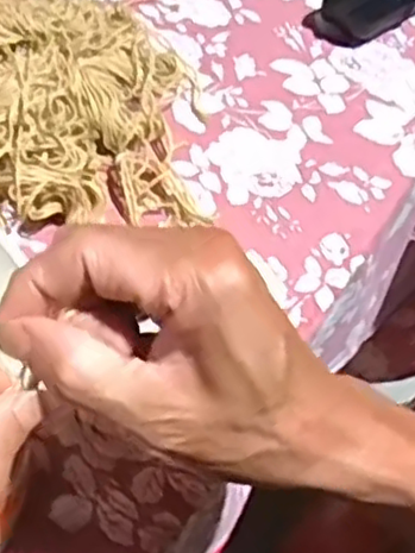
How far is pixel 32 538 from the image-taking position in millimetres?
383

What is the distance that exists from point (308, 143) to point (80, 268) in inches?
13.13

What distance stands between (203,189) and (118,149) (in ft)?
0.207

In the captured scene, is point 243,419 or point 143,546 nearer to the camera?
point 243,419

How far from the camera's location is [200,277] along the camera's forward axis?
0.251m

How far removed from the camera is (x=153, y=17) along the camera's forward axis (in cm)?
61.8

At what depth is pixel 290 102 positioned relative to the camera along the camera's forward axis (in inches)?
22.66

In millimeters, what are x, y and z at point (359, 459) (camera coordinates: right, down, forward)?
(54, 66, 289)

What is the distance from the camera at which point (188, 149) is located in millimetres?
538

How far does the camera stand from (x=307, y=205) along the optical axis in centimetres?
52.2

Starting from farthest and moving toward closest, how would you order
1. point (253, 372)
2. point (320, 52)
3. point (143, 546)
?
point (320, 52), point (143, 546), point (253, 372)

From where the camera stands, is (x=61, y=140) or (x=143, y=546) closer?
(x=143, y=546)

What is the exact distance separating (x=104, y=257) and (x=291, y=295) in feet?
0.791

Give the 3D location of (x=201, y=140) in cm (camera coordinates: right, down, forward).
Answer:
(-0.4, -9.5, 54.7)

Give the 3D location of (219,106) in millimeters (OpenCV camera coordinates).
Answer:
(9, -124, 568)

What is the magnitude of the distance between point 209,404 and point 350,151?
1.101 feet

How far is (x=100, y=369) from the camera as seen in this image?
10.11 inches

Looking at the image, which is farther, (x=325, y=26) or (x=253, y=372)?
(x=325, y=26)

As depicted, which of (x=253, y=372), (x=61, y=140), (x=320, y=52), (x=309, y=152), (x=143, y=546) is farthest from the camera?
(x=320, y=52)

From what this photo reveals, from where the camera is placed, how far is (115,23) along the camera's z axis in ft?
1.868

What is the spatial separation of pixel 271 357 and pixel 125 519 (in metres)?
0.169

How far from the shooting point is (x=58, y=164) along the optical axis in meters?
0.493
